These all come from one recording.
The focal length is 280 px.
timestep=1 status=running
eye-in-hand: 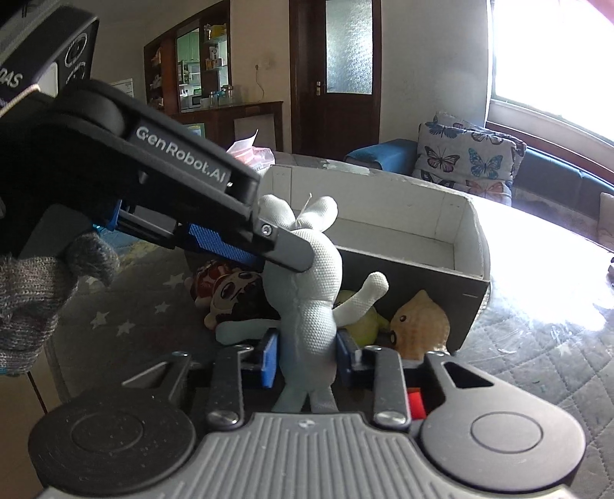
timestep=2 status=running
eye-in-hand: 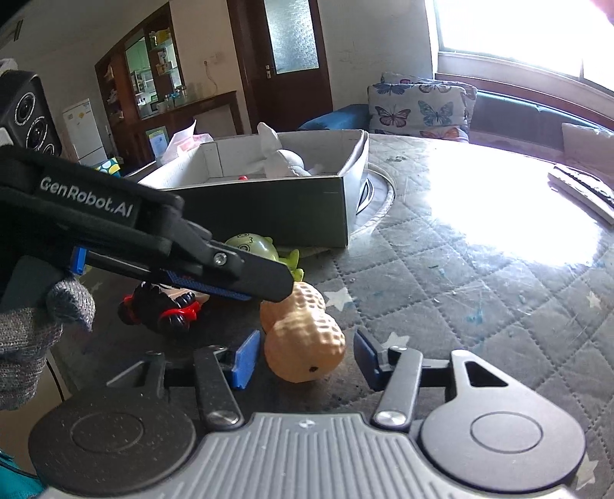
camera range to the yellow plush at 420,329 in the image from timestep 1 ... 15.8 centimeters
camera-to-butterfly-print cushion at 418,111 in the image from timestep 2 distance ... 135.5 centimeters
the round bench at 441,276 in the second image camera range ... 21.8 centimeters
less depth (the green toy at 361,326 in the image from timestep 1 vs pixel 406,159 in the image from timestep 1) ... the green toy at 361,326 in the image from timestep 1
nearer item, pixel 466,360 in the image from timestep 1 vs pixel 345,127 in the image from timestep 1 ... pixel 466,360 in the image from timestep 1
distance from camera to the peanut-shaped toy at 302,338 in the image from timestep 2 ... 13.0 centimeters
